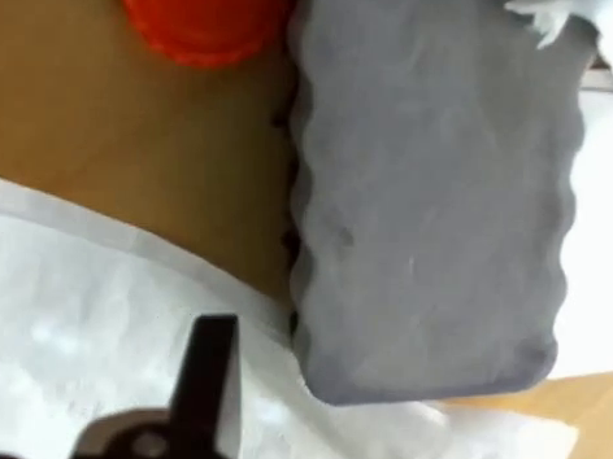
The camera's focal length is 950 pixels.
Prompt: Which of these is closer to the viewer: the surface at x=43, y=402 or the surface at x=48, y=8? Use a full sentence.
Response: Between the surface at x=43, y=402 and the surface at x=48, y=8, the one that comes first in depth is the surface at x=48, y=8.

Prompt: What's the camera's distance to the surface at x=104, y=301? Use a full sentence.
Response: The estimated depth of the surface at x=104, y=301 from the camera is 21.2 centimetres.

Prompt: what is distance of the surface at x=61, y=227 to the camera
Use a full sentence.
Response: From the look of it, the surface at x=61, y=227 is 20.2 centimetres from the camera.

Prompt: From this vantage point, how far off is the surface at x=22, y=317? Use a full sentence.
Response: Looking through the camera, the surface at x=22, y=317 is about 20.9 centimetres away.

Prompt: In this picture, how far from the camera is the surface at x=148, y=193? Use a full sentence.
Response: The surface at x=148, y=193 appears at a camera distance of 20.3 centimetres.

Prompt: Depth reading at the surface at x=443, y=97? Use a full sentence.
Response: Along the camera's viewing axis, the surface at x=443, y=97 is 17.7 centimetres out.

